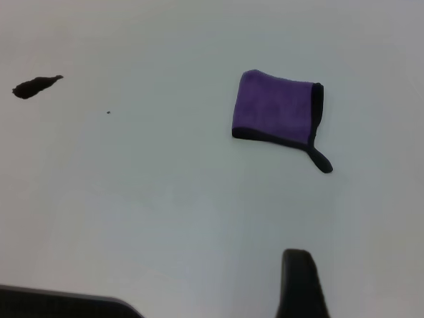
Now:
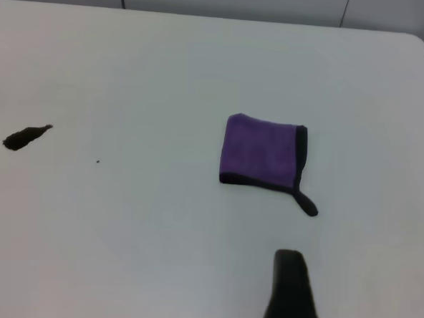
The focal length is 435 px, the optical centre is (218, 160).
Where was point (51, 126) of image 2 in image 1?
[62, 77]
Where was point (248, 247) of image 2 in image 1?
[260, 201]
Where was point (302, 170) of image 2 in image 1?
[317, 128]
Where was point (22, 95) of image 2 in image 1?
[32, 46]
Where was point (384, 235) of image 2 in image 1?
[400, 194]
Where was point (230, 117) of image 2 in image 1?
[244, 73]
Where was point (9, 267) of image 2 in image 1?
[18, 212]
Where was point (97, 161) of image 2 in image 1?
[107, 112]
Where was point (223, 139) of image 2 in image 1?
[236, 95]
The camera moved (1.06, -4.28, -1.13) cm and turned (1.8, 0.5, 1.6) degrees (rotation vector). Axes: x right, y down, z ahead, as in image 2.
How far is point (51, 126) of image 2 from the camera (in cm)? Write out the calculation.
Same point in image 1: (62, 77)
Lens distortion: small
With the camera's turn undone = (62, 77) rotated by (-1.8, -0.5, -1.6) degrees = (56, 95)
Shift in y = 95 - 126 = -31 px
Pixels from centre = 95 - 160 = -65 px
Depth = (focal length * move down - pixels from centre * move ahead) / shift = (435 * (-4.28) - (-65) * (-1.13)) / (-31) = (-1861.8 - 73.45) / (-31) = -1935.25 / (-31) = 62.4 cm
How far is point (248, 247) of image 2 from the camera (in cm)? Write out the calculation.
Same point in image 1: (260, 201)
Lens distortion: small
With the camera's turn undone = (260, 201) rotated by (-1.8, -0.5, -1.6) degrees = (258, 214)
Shift in y = 214 - 247 = -33 px
Pixels from centre = 214 - 160 = 54 px
Depth = (focal length * move down - pixels from centre * move ahead) / shift = (435 * (-4.28) - 54 * (-1.13)) / (-33) = (-1861.8 - (-61.02)) / (-33) = -1800.78 / (-33) = 54.6 cm
